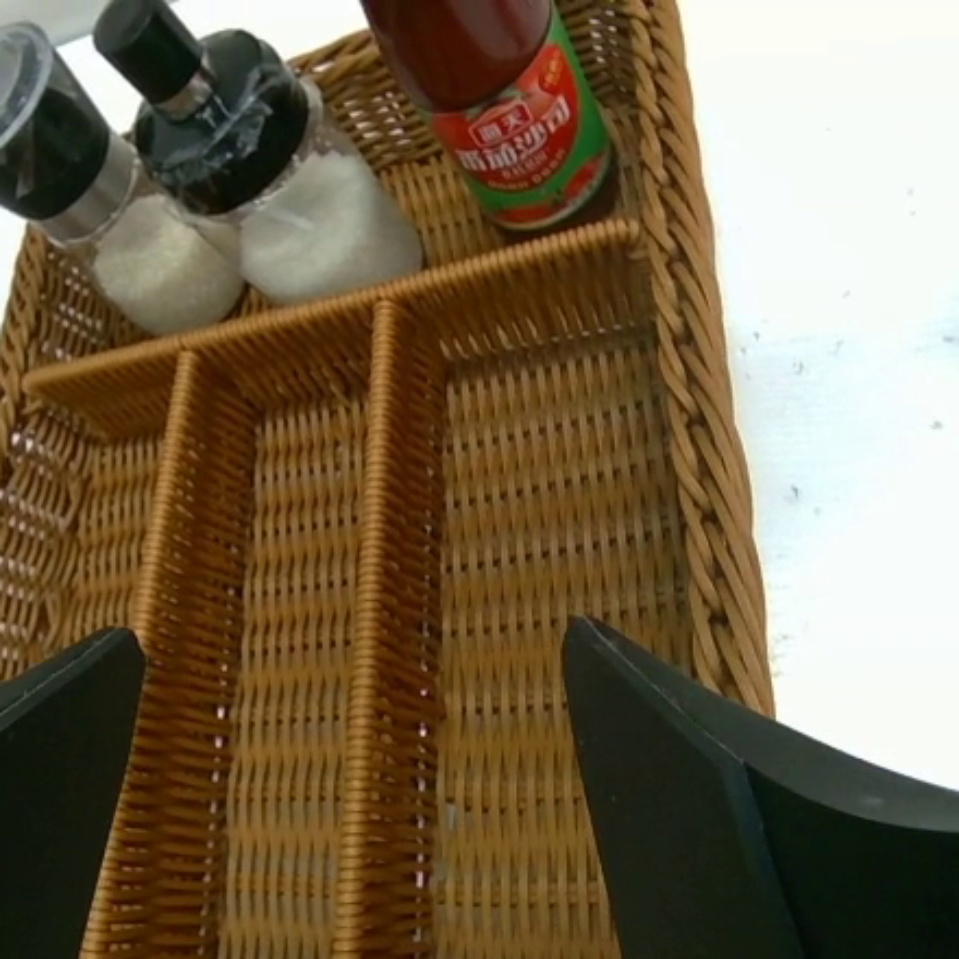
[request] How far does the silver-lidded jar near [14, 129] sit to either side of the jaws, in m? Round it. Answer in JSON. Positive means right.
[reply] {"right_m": -0.12}
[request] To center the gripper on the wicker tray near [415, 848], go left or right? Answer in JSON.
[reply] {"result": "right"}
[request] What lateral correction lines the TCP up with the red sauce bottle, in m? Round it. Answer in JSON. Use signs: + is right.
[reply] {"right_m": 0.04}
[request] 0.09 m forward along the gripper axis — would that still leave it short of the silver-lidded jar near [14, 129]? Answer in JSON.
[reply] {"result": true}
